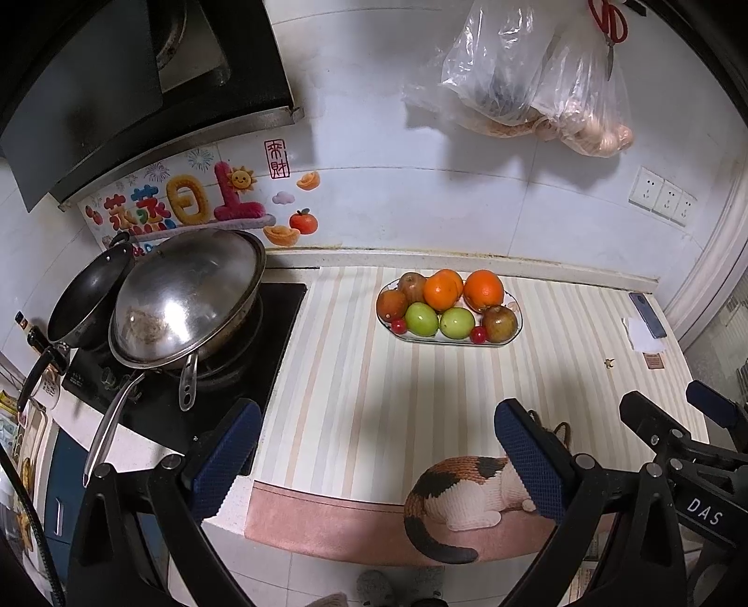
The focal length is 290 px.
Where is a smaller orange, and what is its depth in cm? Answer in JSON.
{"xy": [440, 289], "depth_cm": 46.4}
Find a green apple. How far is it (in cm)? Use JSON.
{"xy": [458, 321], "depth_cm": 46.2}
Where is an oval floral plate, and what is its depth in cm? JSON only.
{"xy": [416, 340], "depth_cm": 48.9}
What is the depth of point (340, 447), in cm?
38.7
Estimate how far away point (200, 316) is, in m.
0.342
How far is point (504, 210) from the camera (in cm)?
50.1
